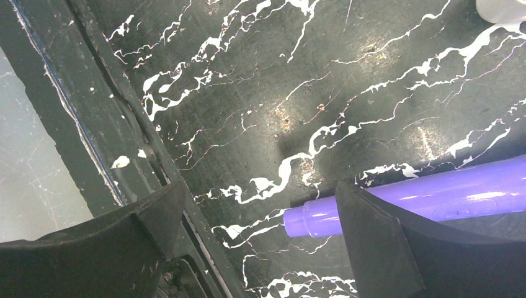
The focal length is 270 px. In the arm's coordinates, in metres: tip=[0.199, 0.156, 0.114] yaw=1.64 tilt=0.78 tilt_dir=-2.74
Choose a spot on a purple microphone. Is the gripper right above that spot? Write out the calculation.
Purple microphone: pixel (479, 190)
Going straight down, the gripper lands at: (295, 157)
Gap right in the image ≈ 0.129 m
Gap up in the image ≈ -0.012 m
Image right, in the arm's axes = (cos(yaw), sin(yaw)) = (cos(1.64), sin(1.64)) = (-0.069, 0.998)
Image up, in the arm's axes = (-sin(yaw), cos(yaw)) = (-0.998, -0.069)
Move = gap right × image right + gap up × image up = 0.129 × (-0.069, 0.998) + (-0.012) × (-0.998, -0.069) = (0.003, 0.130) m
Target = tip + move = (0.199, 0.156) + (0.003, 0.130) = (0.202, 0.286) m
Length of the move = √(0.003² + 0.130²) = 0.130 m
Lined up (within 0.02 m)? 0.130 ≥ 0.02, so no
